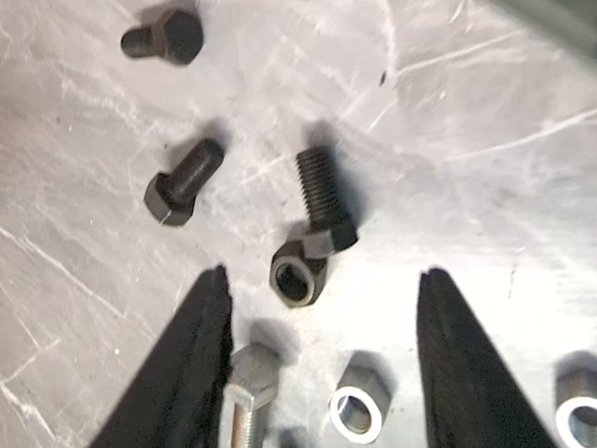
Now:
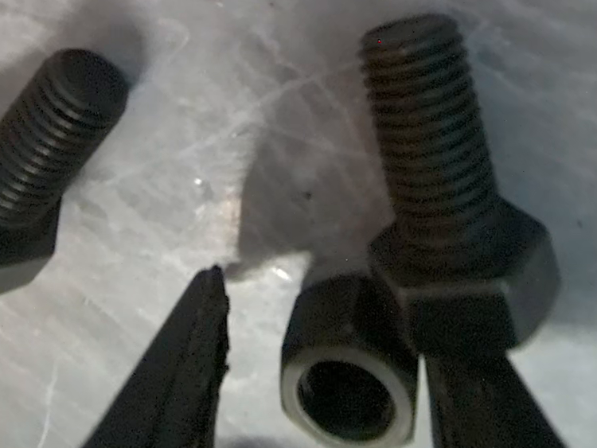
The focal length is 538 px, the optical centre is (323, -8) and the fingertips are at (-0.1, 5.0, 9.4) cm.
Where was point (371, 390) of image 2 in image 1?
[301, 277]
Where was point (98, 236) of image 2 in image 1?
[206, 216]
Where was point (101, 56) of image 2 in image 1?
[216, 142]
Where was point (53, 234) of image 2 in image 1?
[192, 209]
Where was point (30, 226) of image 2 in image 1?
[188, 202]
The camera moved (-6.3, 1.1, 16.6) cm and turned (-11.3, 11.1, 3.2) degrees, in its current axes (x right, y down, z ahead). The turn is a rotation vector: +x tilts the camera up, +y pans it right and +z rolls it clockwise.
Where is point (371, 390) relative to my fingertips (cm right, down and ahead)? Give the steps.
Match in image 1: (301, 277)
Lens distortion: small, but non-square pixels can throw off triangulation
Estimated depth ~ 9.5 cm
Right of the camera ~ 0.8 cm
Down from the camera ~ 6.6 cm
From the fingertips = (right, down, depth) - fingertips = (0.8, 6.6, 9.5) - (-0.1, 5.0, 9.4) = (0.9, 1.6, 0.1) cm
Would the fingertips close on that exact spot? maybe
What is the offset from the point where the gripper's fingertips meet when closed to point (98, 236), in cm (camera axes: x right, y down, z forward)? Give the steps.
Match in image 1: (206, 216)
Lens distortion: small, but non-square pixels can throw off triangulation
Estimated depth ~ 11.0 cm
Right of the camera ~ -4.6 cm
Down from the camera ~ 4.7 cm
From the fingertips = (right, down, depth) - fingertips = (-4.6, 4.7, 11.0) - (-0.1, 5.0, 9.4) = (-4.5, -0.3, 1.6) cm
Would the fingertips close on that exact spot? no
